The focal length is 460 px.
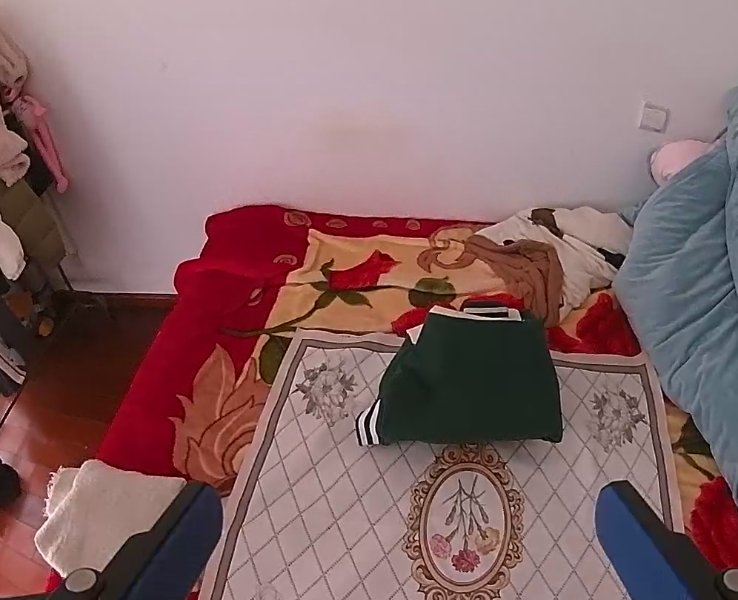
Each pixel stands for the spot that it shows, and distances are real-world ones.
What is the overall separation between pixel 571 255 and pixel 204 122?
3.937 ft

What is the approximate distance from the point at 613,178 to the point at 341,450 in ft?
3.679

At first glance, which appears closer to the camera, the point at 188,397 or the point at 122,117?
the point at 188,397

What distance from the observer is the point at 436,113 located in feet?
4.049

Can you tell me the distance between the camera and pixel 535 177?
50.96 inches

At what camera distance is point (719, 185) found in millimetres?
930

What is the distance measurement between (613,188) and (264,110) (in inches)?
43.39

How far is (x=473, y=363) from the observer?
2.808 feet

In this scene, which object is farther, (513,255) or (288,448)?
(513,255)

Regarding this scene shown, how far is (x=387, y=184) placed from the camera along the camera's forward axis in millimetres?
1391

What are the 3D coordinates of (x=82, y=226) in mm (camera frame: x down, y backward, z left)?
(-345, -1669, 1225)

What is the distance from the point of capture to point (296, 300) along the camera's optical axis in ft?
3.745

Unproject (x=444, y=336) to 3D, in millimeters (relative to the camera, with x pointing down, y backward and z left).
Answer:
(71, -898, -150)

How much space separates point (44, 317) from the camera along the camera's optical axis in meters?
1.730

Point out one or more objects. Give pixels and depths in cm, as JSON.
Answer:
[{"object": "white patterned mat", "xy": [329, 559], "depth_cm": 71.0}, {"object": "red floral blanket", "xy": [158, 411], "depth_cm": 87.1}, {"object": "cream folded towel", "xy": [99, 515], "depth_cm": 61.6}, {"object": "dark green garment", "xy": [470, 388], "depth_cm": 82.9}]

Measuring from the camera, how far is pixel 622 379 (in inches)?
38.06

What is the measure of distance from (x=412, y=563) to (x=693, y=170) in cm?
116.6
